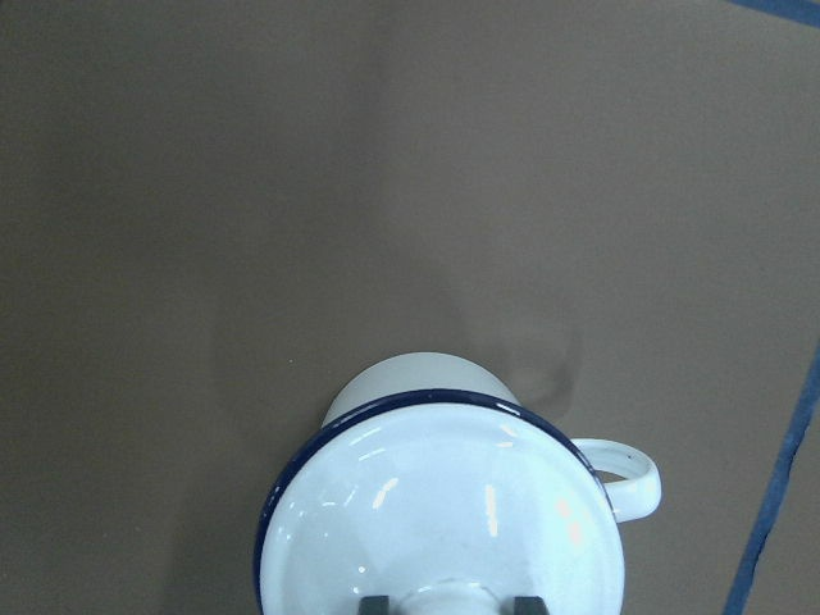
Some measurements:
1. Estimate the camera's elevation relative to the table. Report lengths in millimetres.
270 millimetres
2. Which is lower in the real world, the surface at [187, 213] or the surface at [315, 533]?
the surface at [187, 213]
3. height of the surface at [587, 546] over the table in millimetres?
109 millimetres
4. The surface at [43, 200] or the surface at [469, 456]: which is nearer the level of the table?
the surface at [43, 200]
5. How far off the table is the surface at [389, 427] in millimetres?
106 millimetres
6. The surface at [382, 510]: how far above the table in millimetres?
114 millimetres
